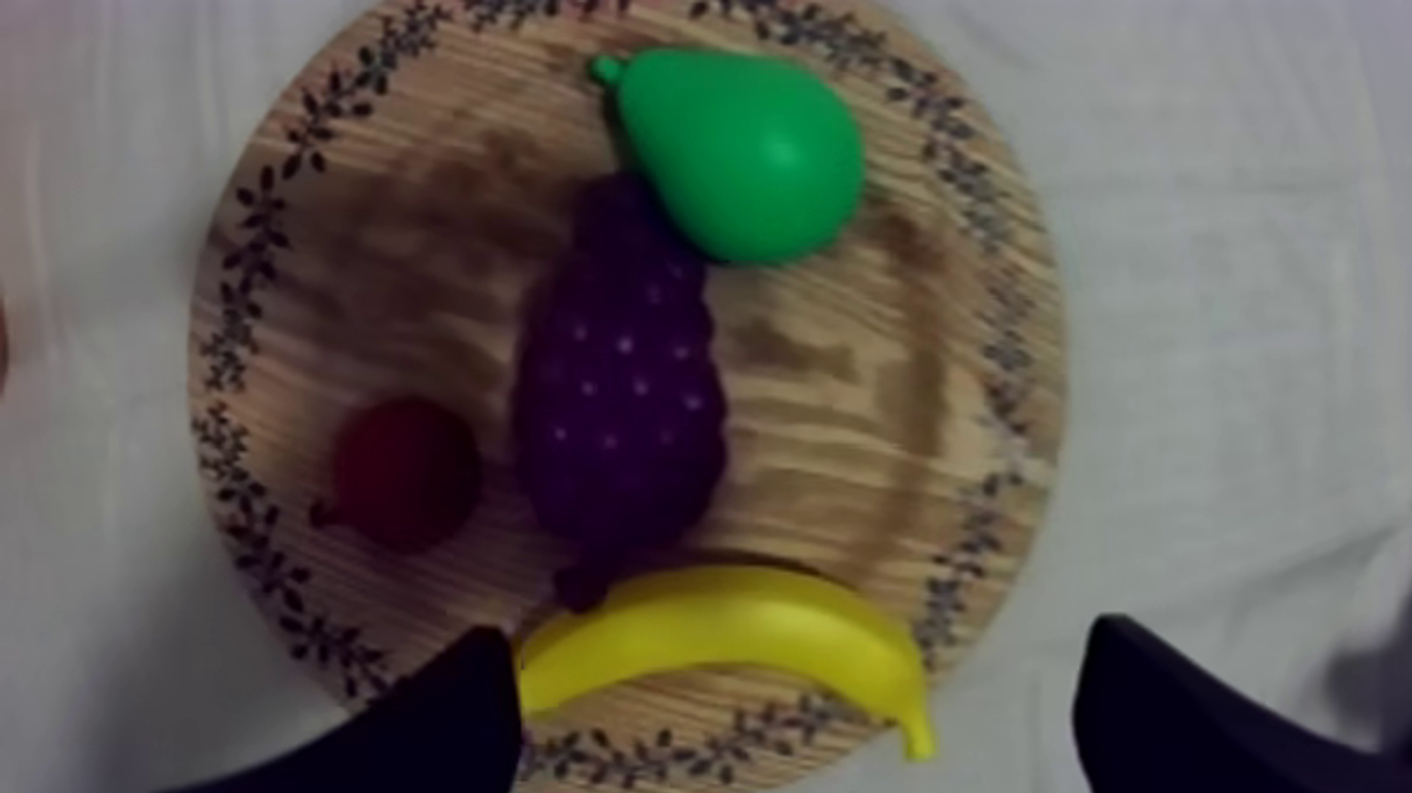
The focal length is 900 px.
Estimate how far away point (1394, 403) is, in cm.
38.1
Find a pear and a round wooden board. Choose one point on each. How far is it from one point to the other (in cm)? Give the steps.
Pear: pixel (740, 126), depth ≈ 25.2 cm
Round wooden board: pixel (426, 149), depth ≈ 28.7 cm
Difference in the image plane ≈ 11.3 cm
Depth difference = 28.7 − 25.2 = 3.5 cm
Distance = √(difference in the image plane² + depth difference²) = √(11.3² + 3.5²) = 11.8 cm
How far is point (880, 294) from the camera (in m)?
0.324
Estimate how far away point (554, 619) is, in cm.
29.6
